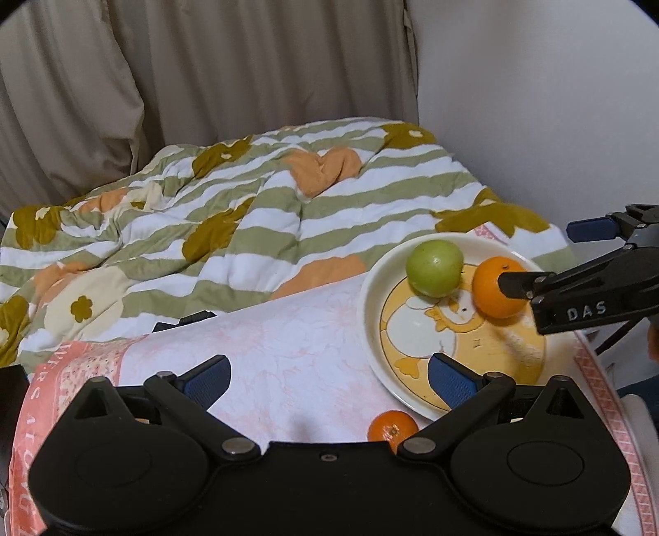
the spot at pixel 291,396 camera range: 24.3 cm
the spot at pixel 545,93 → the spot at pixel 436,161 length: 37.7 cm
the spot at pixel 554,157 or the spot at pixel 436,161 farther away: The spot at pixel 436,161
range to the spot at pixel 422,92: 102.7 cm
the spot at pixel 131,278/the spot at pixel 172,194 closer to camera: The spot at pixel 131,278
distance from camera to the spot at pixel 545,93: 50.2 cm
